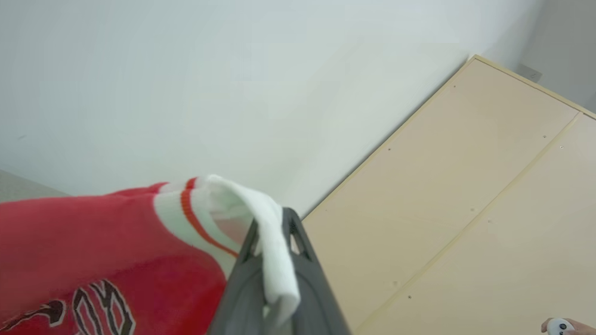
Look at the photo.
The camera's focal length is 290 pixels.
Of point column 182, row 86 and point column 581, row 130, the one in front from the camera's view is point column 182, row 86.
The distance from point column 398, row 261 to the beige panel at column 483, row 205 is 0.46 meters.
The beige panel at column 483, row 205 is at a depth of 1.38 meters.
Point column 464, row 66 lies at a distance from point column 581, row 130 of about 0.64 meters.
